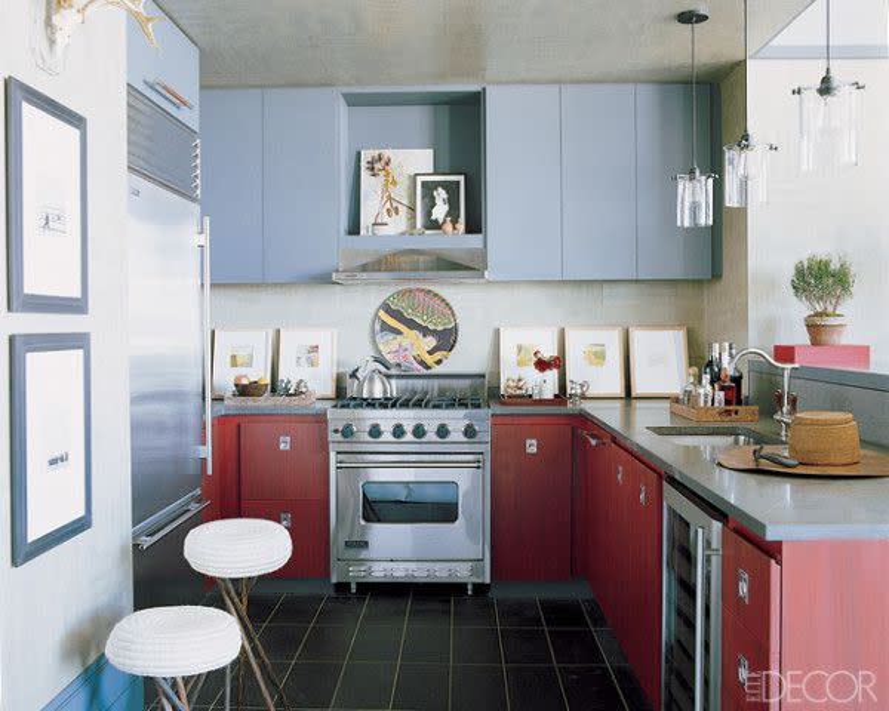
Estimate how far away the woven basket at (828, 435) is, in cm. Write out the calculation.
Endpoints: (787, 439), (860, 439)
Real size ~ 19.7 cm
Size in pixels = 860 - 787 = 73 px
Focal length ~ 820 px
Distance = focal length * real size / size in pixels = 820 * 19.7 / 73 = 221.3 cm
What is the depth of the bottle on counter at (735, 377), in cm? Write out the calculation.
Endpoints: (731, 342), (739, 405)
Real size ~ 27.5 cm
Size in pixels = sqrt((739 - 731)**2 + (405 - 342)**2) = 64 px
Distance = focal length * real size / size in pixels = 820 * 27.5 / 64 = 352.3 cm
